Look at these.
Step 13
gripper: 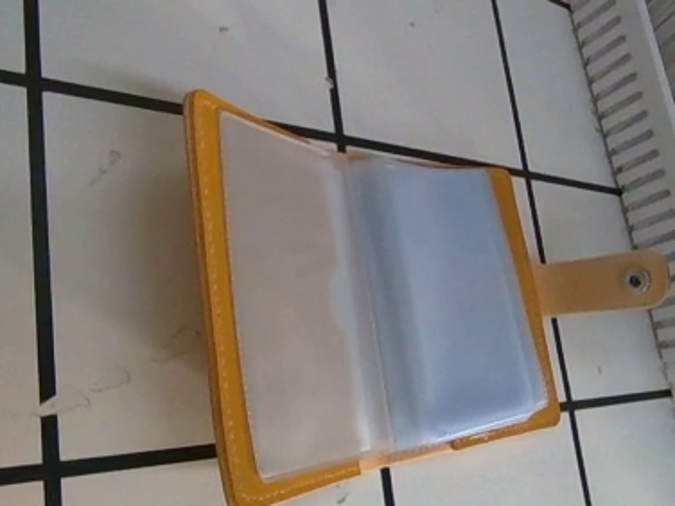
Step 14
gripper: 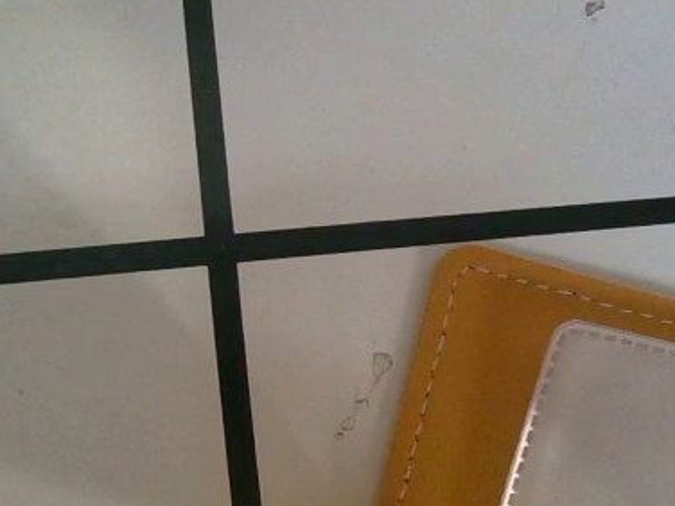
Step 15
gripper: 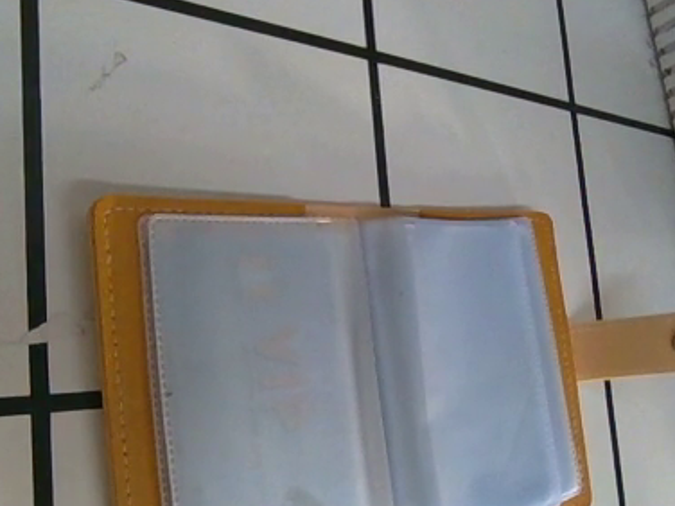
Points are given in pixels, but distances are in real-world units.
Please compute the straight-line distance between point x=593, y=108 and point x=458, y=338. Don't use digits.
one hundred thirty-three millimetres
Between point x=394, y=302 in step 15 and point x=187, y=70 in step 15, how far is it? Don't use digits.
eighty-two millimetres
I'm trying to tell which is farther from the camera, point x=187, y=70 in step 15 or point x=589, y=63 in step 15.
point x=589, y=63 in step 15
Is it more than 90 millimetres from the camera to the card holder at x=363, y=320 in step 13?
yes
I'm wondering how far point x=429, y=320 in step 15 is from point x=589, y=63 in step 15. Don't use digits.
one hundred fifty-two millimetres
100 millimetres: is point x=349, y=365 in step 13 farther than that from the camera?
yes
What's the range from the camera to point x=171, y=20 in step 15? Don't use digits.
one hundred eighty-eight millimetres
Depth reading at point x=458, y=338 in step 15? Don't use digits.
two hundred ten millimetres
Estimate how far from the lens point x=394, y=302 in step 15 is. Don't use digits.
two hundred millimetres
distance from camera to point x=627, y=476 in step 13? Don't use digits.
two hundred eighty-nine millimetres
